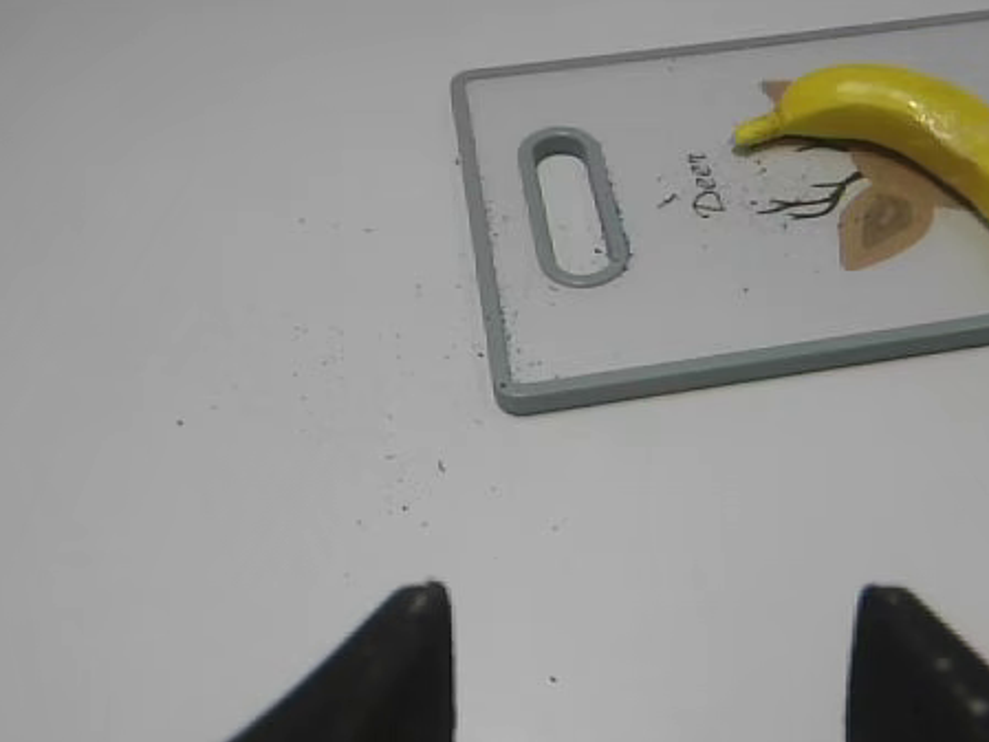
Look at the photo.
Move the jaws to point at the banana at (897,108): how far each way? 11.6 cm right and 1.5 cm up, then it's aligned.
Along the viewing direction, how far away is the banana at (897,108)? The depth is 49.1 cm.
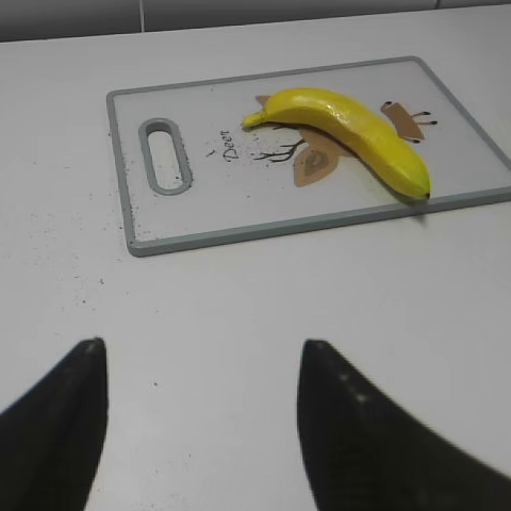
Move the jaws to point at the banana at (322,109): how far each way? 11.6 cm right and 1.5 cm up, then it's aligned.
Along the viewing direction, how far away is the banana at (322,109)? The depth is 49.2 cm.
